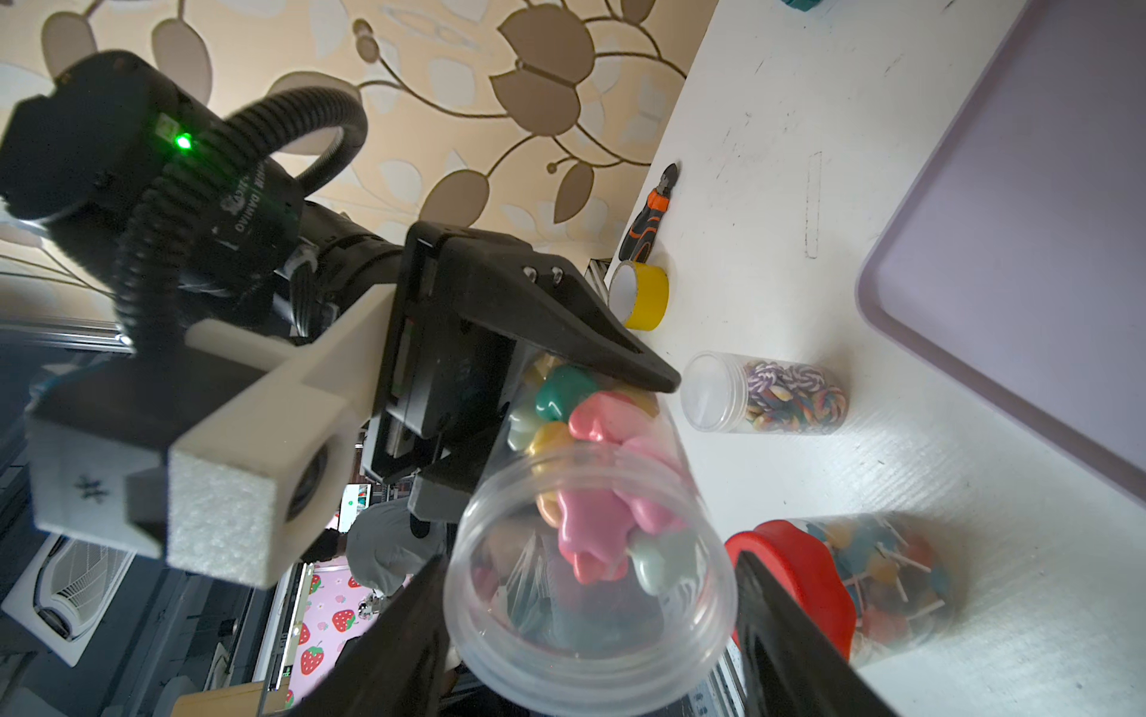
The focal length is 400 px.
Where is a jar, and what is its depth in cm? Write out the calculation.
Pixel: (861, 571)
Endpoints: (794, 519), (931, 637)
Size in pixels = √((931 - 794)² + (637 - 519)²) = 181 px
Physical size ≈ 10.1 cm
Distance from the camera = focal length · physical size / size in pixels = 400 · 10.1 / 181 = 22.3 cm
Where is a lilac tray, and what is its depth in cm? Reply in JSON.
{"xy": [1004, 275], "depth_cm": 22.8}
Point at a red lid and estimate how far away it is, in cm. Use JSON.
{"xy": [794, 556], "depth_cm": 20.5}
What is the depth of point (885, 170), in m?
0.295
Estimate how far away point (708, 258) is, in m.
0.470
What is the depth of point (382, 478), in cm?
15.6
